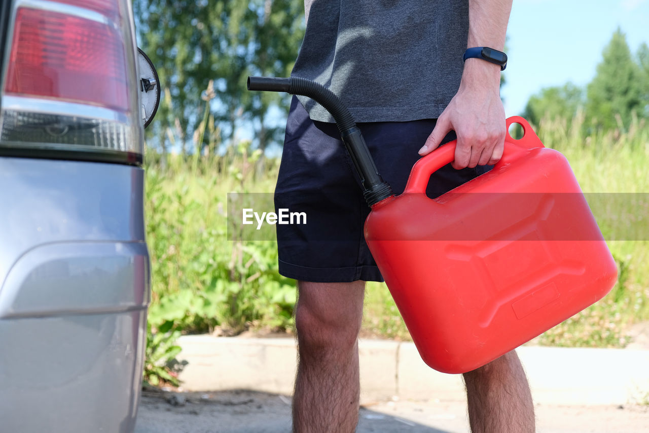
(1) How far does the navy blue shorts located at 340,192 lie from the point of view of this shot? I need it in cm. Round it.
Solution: around 158 cm
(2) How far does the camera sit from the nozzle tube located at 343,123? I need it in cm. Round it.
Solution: around 146 cm
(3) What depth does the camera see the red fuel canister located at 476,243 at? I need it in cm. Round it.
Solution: around 135 cm
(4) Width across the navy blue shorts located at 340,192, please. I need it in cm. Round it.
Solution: around 36 cm
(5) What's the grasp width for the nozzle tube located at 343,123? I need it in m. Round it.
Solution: around 0.03 m
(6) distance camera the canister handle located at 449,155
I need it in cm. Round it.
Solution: around 143 cm
